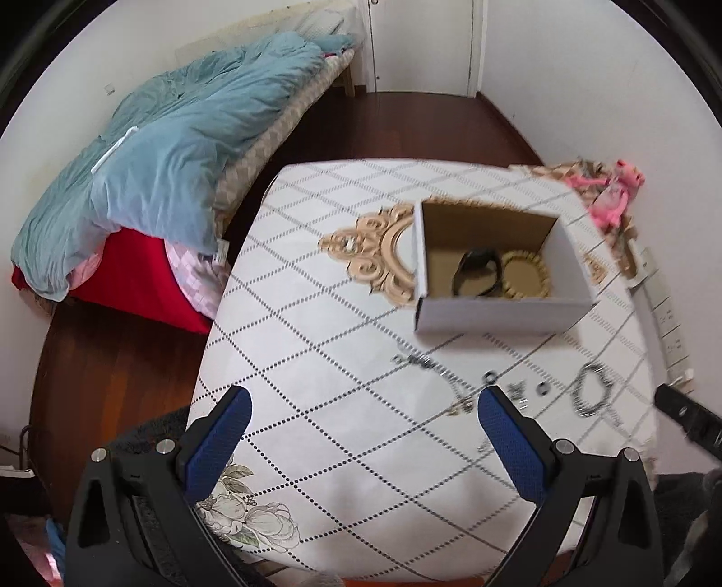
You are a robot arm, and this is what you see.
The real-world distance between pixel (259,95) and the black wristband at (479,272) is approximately 65cm.
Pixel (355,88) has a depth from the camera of 180cm.
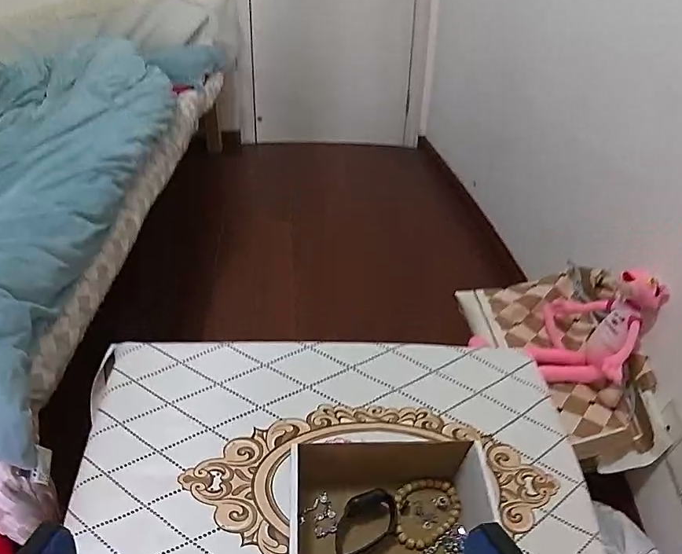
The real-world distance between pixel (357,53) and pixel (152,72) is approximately 117cm.
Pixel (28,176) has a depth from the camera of 75cm.
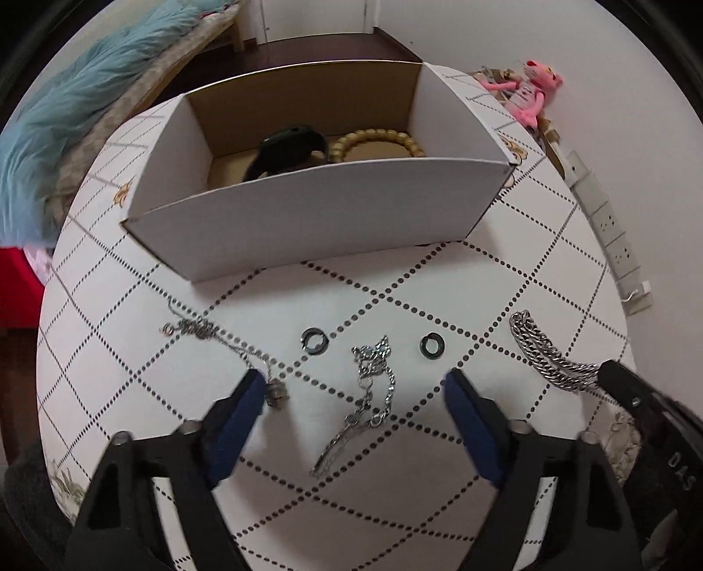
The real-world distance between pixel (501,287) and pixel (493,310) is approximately 2cm.
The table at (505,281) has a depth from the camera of 15cm.
